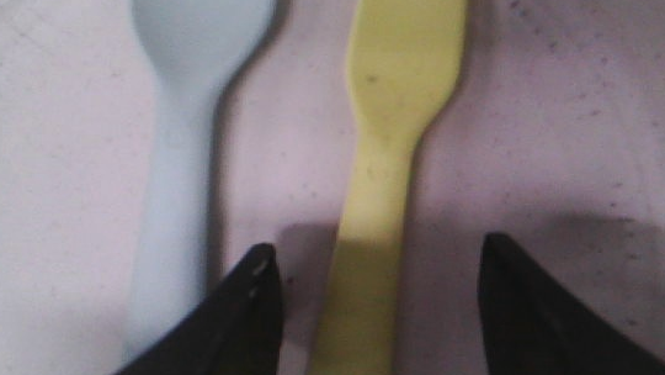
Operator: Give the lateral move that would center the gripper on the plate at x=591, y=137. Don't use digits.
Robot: Right five centimetres
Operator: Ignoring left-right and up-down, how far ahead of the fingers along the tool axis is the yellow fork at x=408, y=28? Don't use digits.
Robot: Four centimetres
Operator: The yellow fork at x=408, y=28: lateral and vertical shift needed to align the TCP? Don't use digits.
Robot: Right zero centimetres, then up four centimetres
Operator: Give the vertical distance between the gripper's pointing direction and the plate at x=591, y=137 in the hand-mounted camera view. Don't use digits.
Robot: Up two centimetres
